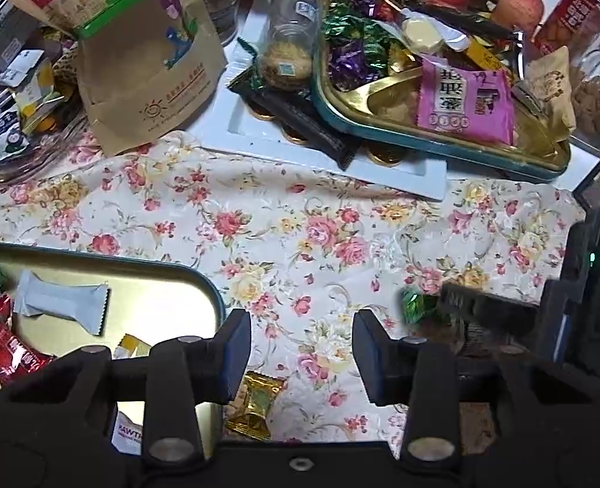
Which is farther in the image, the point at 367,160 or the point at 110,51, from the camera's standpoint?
the point at 367,160

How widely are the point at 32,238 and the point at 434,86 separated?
15.37 inches

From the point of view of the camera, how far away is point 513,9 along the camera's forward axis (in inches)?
18.19

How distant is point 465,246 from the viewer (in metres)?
0.39

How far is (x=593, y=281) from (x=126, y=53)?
352mm

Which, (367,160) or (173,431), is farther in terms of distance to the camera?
(367,160)

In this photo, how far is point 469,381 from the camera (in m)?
0.09

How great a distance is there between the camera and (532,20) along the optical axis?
0.46 metres

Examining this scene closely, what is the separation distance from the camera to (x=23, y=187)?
0.33 meters

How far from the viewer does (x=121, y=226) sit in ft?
1.16

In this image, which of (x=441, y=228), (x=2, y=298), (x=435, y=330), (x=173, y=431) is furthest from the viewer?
(x=441, y=228)

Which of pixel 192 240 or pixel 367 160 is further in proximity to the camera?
pixel 367 160

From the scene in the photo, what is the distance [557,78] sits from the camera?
1.363ft

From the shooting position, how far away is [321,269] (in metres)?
0.37

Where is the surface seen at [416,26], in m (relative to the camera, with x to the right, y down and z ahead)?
(0.112, -0.208, 0.377)

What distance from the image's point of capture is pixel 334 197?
1.279ft

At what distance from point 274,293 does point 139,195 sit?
0.470 ft

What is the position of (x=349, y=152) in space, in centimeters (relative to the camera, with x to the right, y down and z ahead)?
(4.3, -8.0, 37.9)

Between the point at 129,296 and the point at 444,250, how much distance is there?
0.908ft

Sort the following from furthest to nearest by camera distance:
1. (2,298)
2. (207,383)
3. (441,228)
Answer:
(441,228)
(2,298)
(207,383)

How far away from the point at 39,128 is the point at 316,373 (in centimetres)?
33.0

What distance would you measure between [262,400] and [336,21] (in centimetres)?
32.9

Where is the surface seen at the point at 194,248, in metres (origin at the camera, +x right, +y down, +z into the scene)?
(-0.087, 0.004, 0.357)
